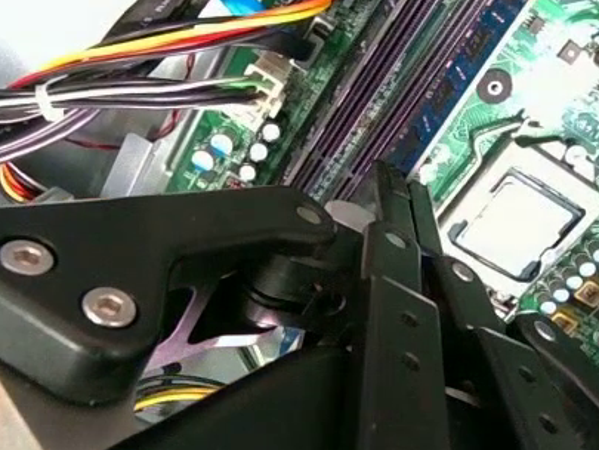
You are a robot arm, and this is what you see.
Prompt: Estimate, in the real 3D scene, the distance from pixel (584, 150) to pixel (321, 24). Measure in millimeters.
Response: 100 millimeters

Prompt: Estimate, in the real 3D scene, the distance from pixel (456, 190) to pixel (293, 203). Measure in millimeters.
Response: 108 millimeters

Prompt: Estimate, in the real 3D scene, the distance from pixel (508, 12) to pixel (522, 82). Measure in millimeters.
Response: 36 millimeters

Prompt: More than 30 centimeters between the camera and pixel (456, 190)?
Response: No

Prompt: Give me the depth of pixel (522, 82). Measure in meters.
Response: Looks like 0.192 meters.

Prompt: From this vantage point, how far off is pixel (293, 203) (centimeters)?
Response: Approximately 11.9 centimeters.

